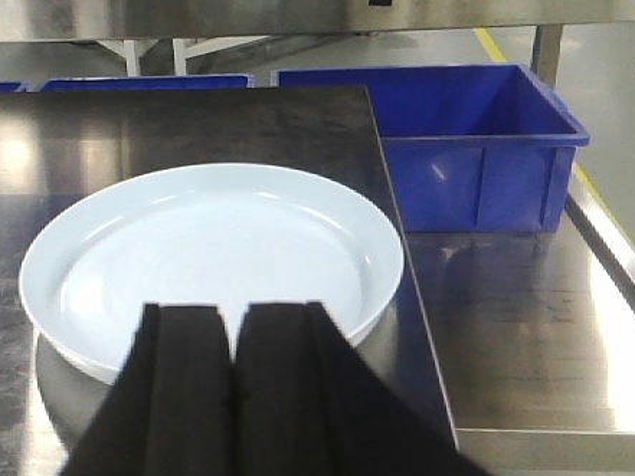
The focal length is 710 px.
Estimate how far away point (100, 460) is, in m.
0.080
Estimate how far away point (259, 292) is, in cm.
34.8
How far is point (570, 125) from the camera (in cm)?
104.8
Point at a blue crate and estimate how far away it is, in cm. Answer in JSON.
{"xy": [470, 151], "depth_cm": 103.0}
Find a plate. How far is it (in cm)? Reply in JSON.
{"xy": [231, 235], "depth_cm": 39.4}
